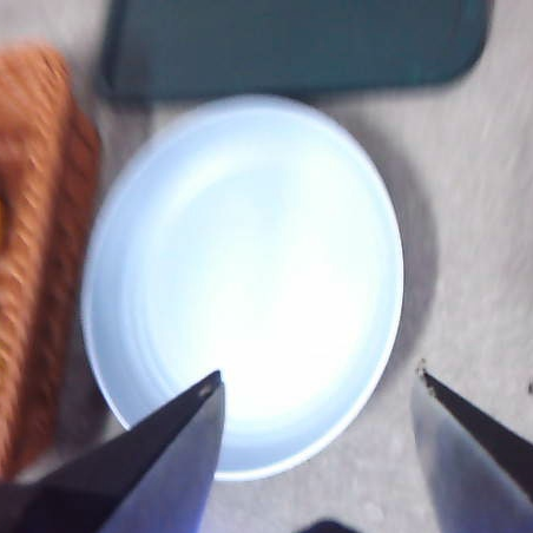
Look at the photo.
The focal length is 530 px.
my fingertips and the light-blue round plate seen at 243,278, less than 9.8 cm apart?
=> no
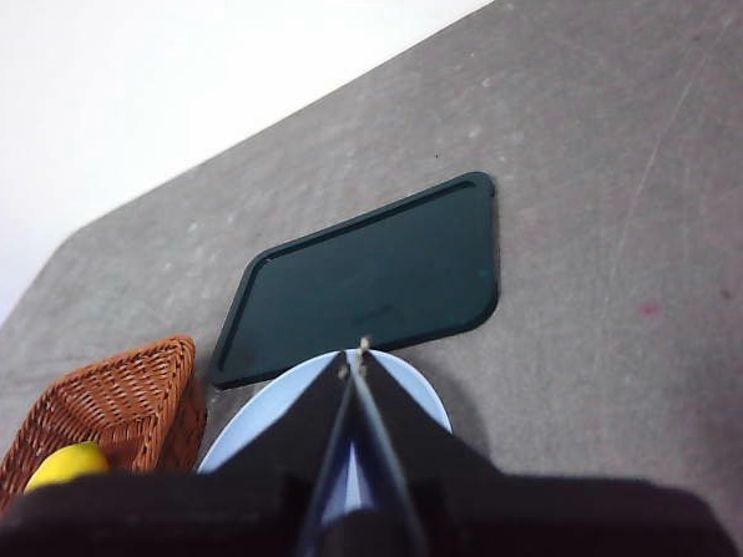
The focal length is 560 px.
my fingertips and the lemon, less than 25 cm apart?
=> no
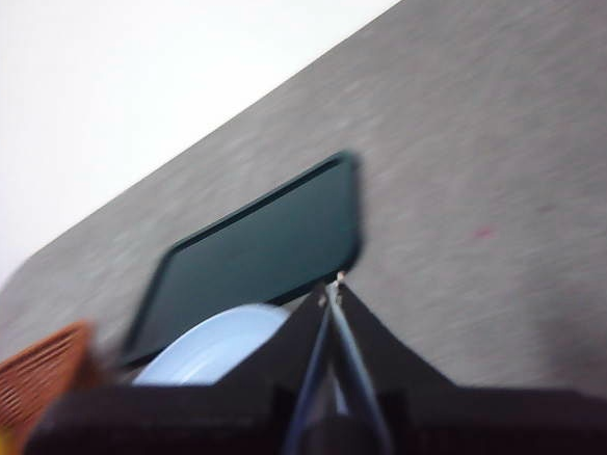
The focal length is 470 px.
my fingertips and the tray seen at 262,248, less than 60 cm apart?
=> yes
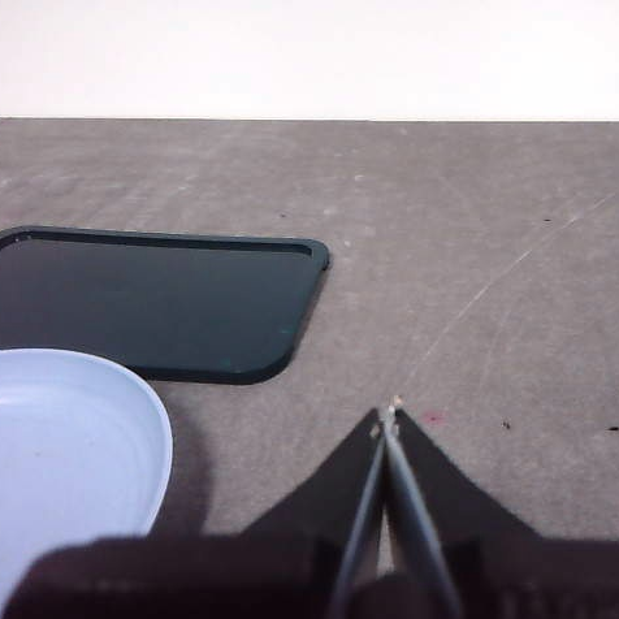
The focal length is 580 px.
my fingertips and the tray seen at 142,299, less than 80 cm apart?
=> yes
